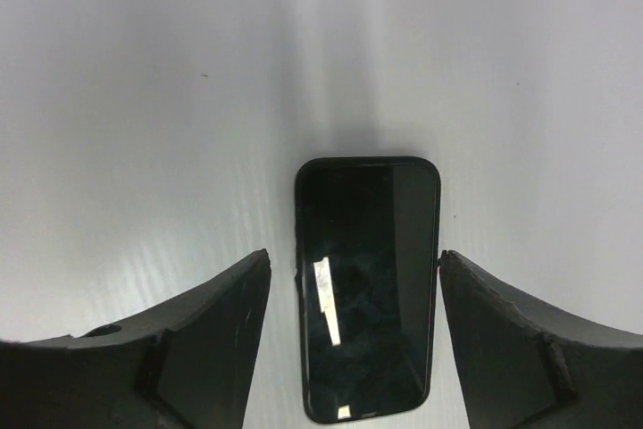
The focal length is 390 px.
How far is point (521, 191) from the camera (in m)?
0.23
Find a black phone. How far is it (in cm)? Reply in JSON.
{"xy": [367, 286], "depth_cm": 21.0}
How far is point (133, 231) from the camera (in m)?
0.18
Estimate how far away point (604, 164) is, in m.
0.24
